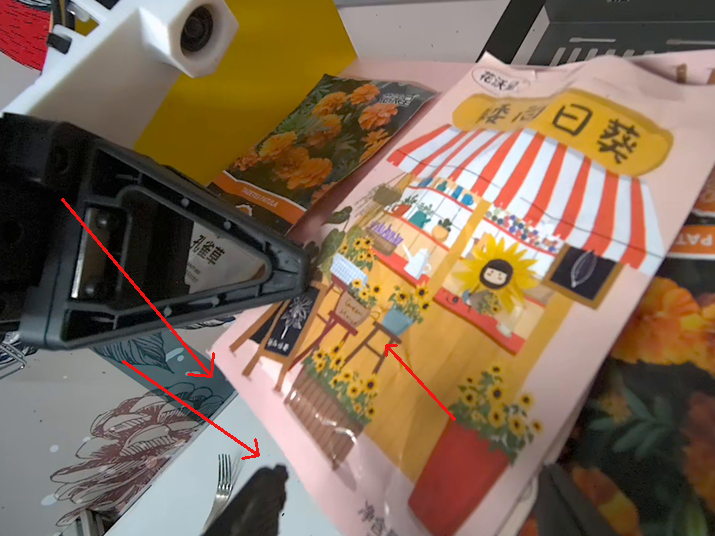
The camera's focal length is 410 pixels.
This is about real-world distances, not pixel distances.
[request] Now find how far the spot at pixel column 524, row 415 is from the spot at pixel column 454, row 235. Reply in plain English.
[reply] I'd say 6.2 cm.
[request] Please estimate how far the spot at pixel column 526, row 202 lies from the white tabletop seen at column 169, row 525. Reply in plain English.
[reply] About 70.0 cm, straight-line.
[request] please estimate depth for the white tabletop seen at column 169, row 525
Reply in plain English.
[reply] Maybe 64.1 cm.
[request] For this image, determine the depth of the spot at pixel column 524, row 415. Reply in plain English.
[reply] Around 10.3 cm.
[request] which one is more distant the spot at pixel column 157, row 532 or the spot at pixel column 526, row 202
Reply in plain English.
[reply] The more distant is the spot at pixel column 157, row 532.
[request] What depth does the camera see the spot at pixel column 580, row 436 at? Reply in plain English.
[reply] About 9.8 cm.
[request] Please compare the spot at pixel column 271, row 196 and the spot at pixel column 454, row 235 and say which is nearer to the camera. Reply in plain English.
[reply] The closer one is the spot at pixel column 454, row 235.
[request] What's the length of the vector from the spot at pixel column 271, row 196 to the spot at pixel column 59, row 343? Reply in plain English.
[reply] Best guess: 12.5 cm.
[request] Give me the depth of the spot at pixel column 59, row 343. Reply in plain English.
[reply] About 14.7 cm.
